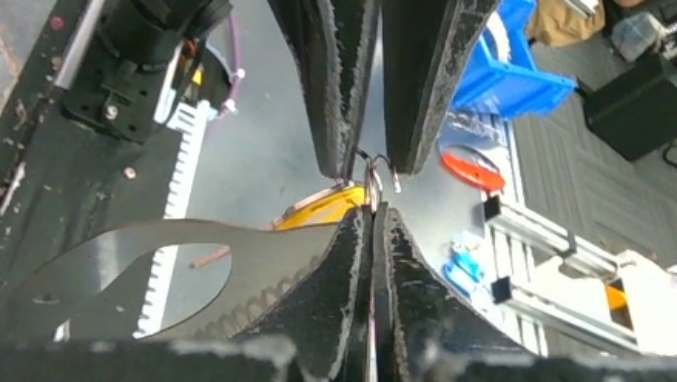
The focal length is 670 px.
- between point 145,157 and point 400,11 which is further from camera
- point 145,157
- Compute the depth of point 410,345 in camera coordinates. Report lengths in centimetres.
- about 7.5 cm
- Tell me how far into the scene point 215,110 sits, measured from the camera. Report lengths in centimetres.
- about 63.3 cm
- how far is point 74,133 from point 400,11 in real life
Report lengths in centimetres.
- about 44.8 cm
